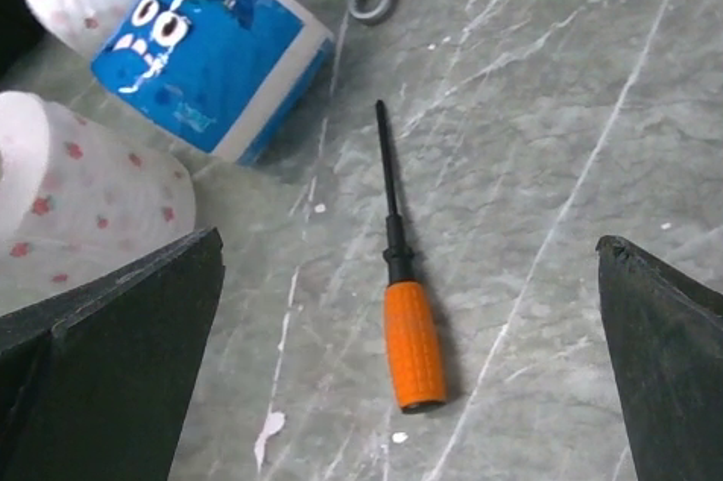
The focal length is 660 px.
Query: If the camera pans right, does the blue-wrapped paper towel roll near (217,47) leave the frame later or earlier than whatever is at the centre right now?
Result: earlier
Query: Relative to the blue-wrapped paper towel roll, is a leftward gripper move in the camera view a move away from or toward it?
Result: toward
